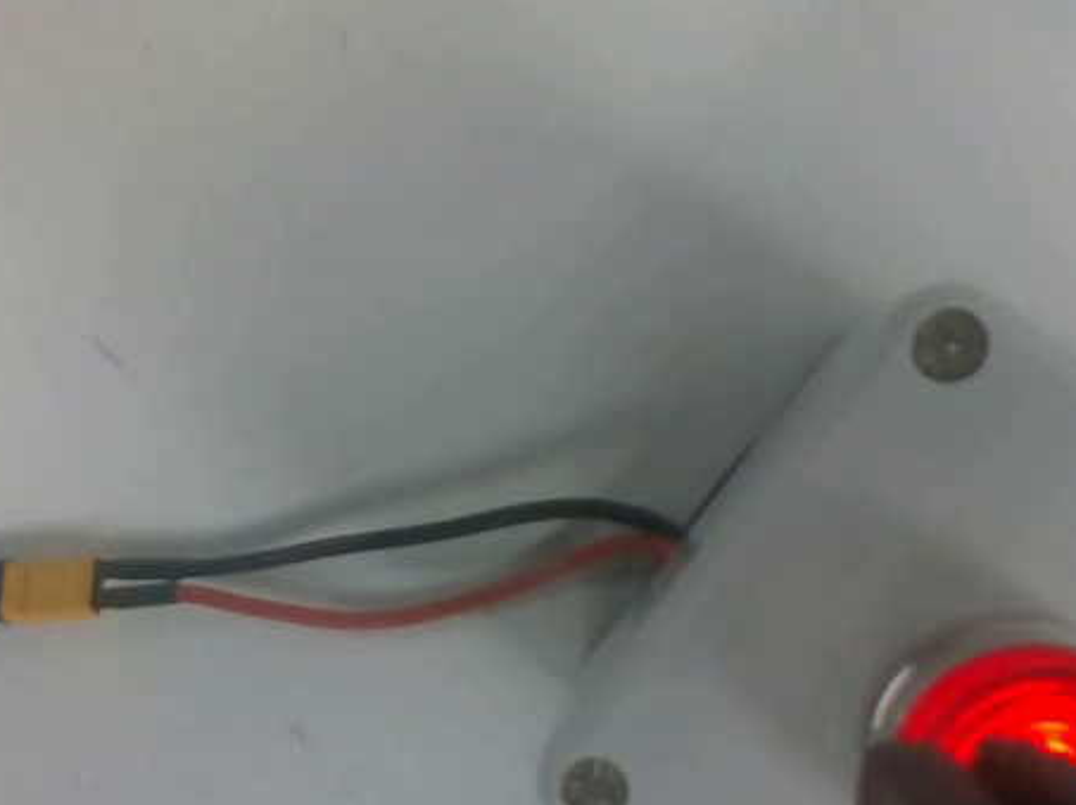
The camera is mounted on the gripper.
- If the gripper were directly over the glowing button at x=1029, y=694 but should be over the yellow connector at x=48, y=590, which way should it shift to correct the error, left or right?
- left
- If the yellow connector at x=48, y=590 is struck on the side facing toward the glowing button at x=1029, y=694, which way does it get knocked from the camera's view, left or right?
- left
